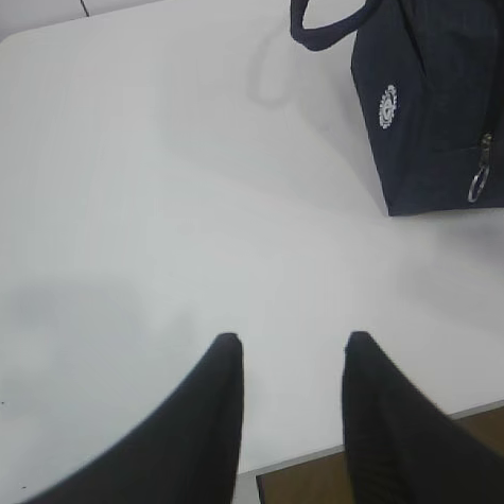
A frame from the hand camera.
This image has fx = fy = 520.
The approach depth from the fingertips to the small white round logo is about 33 centimeters.
Depth-wise, along the approach, the lunch bag @ (x=459, y=74) lies in front of the fingers by 26 centimeters.
Taken left-right from the claw, the small white round logo is located 8 centimeters right.
